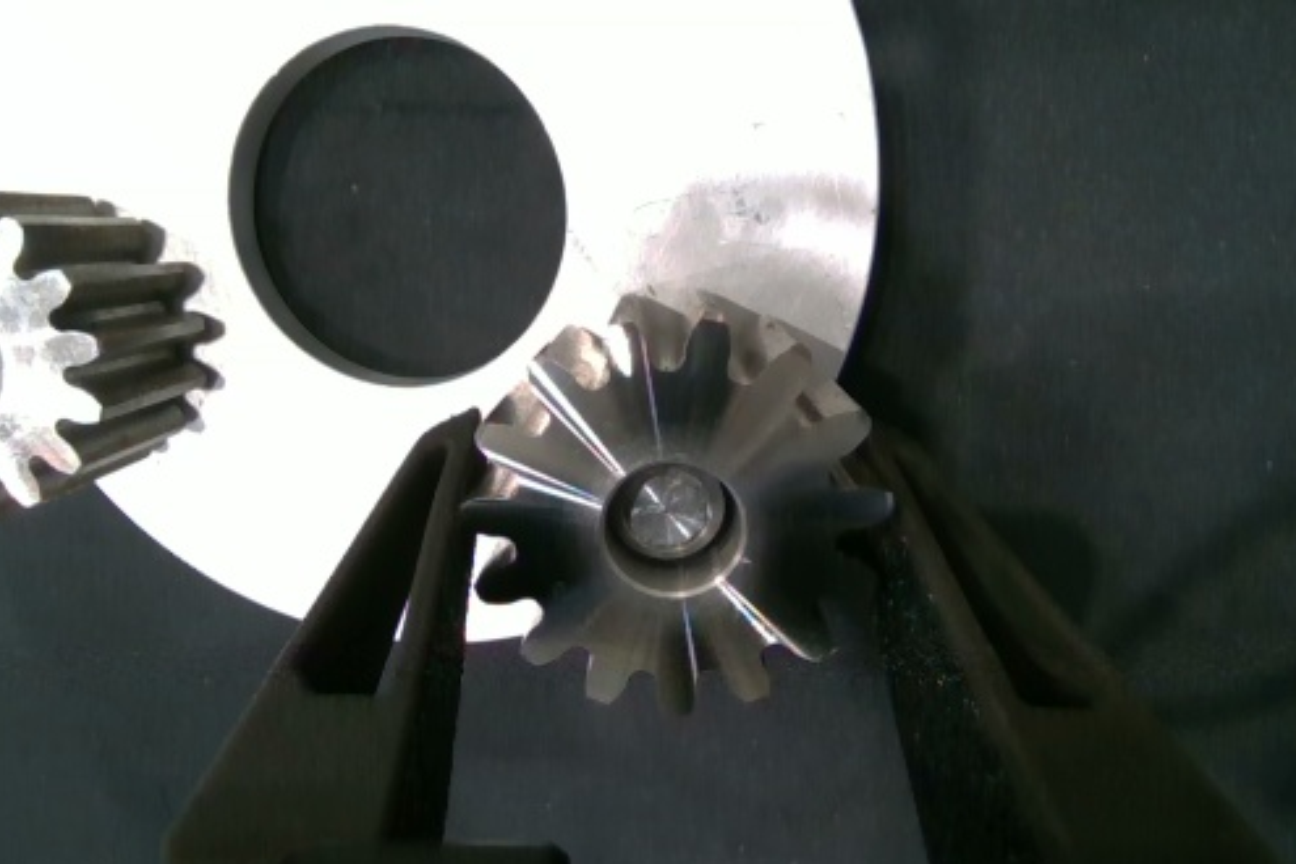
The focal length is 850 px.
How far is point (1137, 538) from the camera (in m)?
0.136
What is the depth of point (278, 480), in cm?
13.6
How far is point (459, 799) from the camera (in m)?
0.160
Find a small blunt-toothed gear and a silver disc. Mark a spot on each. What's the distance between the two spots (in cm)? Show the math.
Small blunt-toothed gear: pixel (6, 339), depth ≈ 10.6 cm
Silver disc: pixel (700, 100), depth ≈ 11.5 cm
Gap across the image ≈ 9.4 cm
Depth gap = 11.5 - 10.6 = 0.9 cm
Distance = sqrt(gap across the image^2 + depth gap^2) = sqrt(9.4^2 + 0.9^2) = 9.4 cm
